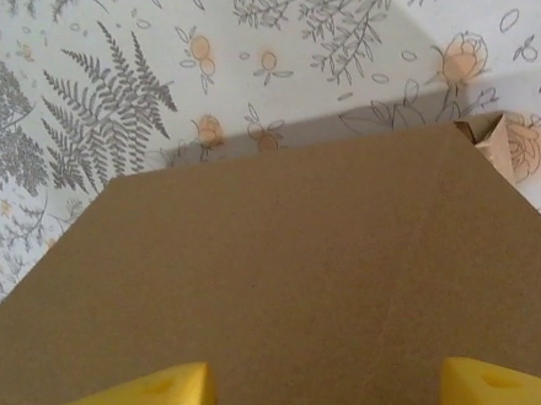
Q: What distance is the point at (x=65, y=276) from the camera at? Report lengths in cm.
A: about 20.9 cm
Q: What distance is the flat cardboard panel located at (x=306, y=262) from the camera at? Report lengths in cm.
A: about 14.0 cm
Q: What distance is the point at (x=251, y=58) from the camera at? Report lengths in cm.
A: about 23.5 cm
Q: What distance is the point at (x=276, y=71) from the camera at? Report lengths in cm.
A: about 22.9 cm
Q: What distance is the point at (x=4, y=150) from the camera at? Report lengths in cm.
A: about 40.6 cm
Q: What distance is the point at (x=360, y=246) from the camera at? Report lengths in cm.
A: about 13.4 cm
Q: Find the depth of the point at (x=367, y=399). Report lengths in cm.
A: about 10.2 cm
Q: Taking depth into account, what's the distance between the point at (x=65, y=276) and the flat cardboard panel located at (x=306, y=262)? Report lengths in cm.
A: about 11.8 cm
